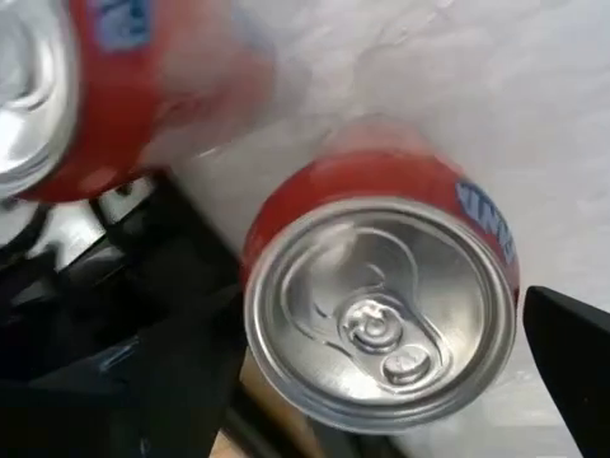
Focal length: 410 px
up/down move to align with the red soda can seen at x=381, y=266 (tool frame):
0.7 inches up
